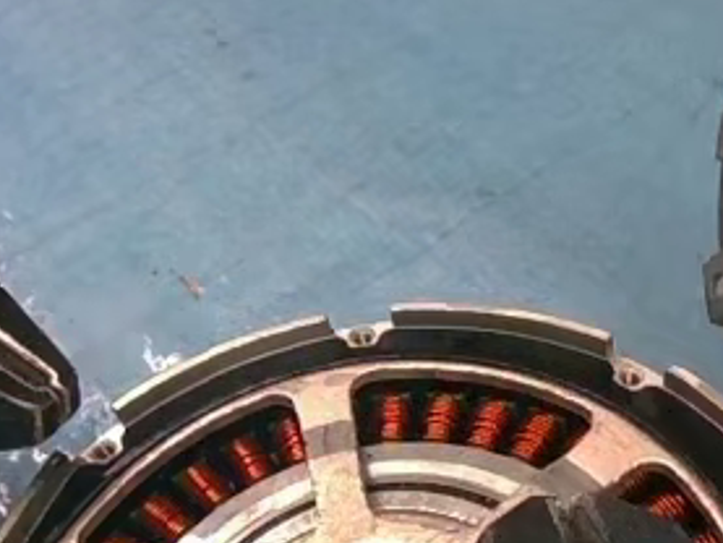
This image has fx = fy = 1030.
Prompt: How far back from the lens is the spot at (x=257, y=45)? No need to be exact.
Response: Approximately 24 cm.

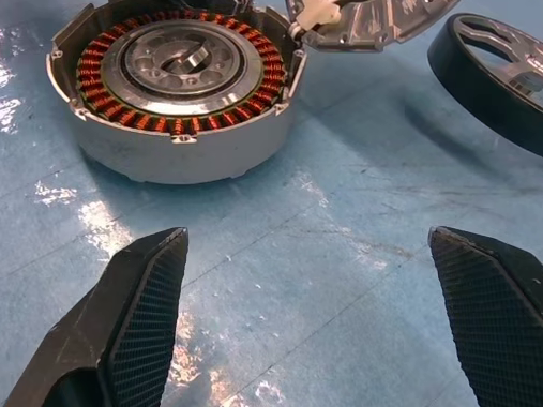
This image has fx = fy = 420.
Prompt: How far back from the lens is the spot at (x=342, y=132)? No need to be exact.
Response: Approximately 18 cm.

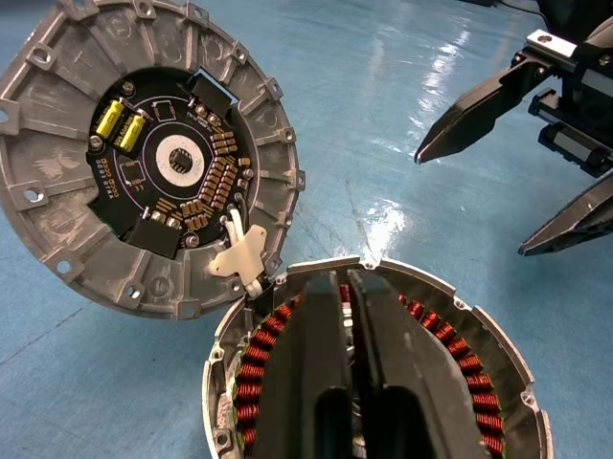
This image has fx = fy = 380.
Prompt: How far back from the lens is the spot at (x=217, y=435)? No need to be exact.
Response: Approximately 10 cm.

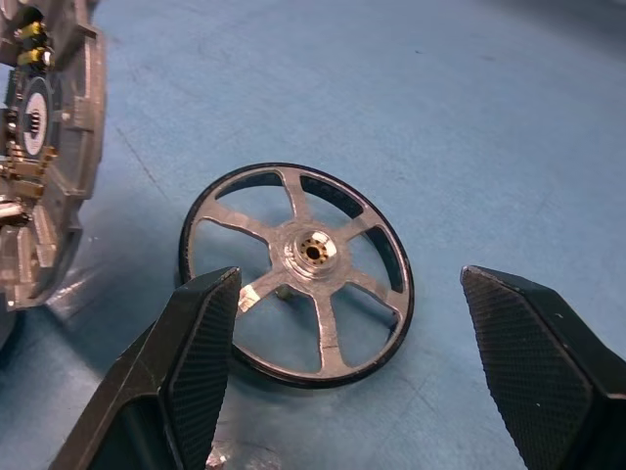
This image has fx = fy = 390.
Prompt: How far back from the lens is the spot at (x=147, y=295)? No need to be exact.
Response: Approximately 15 cm.

